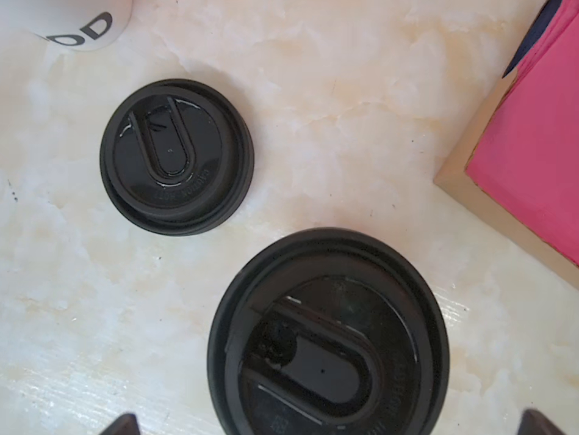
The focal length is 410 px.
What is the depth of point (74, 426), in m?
0.254
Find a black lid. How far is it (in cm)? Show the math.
Location: (327, 343)
Edges: (207, 360), (448, 360)
Size in the image = 448 - 207 = 241 px
Physical size ≈ 8.6 cm
Depth = focal length * physical size / size in the image = 410 * 8.6 / 241 = 14.6 cm
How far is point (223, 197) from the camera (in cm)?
24.4
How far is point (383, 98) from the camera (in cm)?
26.7
